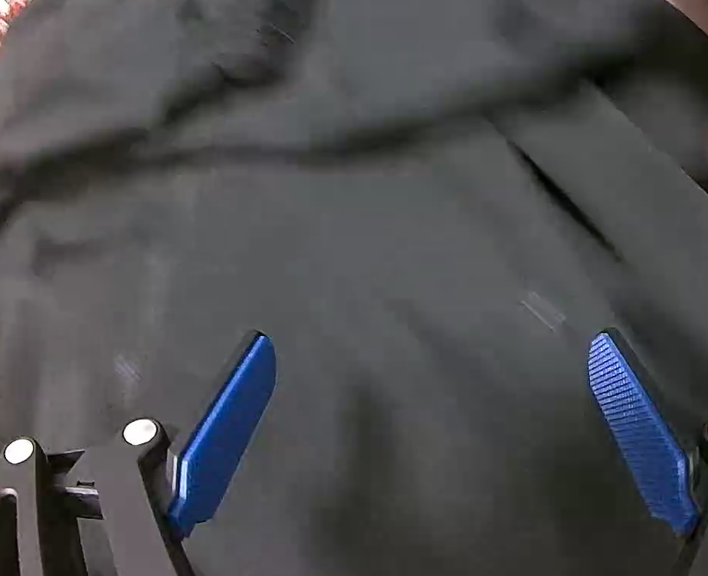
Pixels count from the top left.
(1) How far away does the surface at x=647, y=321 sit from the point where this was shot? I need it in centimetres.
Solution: Estimated at 13.2 cm.
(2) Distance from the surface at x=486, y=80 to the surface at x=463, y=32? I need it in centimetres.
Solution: Just about 2.7 cm.
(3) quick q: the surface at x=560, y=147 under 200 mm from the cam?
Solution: Yes
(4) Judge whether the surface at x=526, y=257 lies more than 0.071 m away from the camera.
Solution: Yes
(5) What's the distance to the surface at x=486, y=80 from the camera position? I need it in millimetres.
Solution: Its depth is about 163 mm.
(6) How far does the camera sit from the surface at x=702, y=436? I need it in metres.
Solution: Roughly 0.066 m from the viewpoint.
